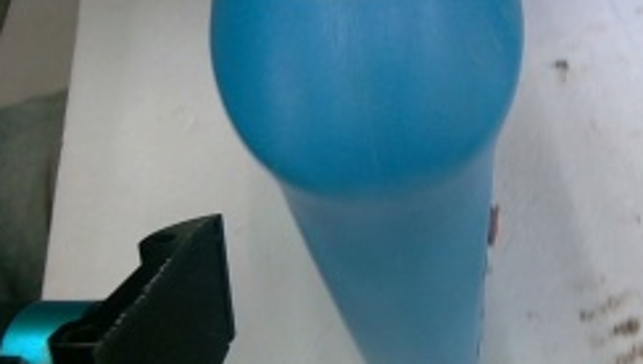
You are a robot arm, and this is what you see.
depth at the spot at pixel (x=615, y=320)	0.210 m
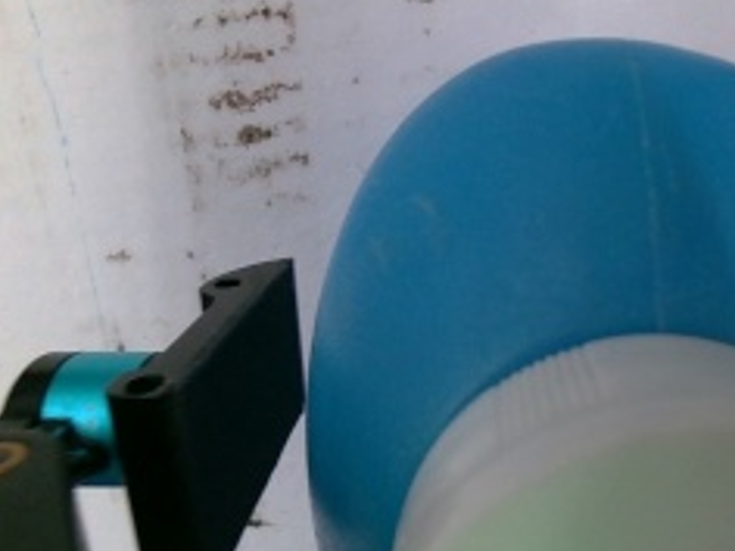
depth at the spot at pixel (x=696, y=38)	0.191 m
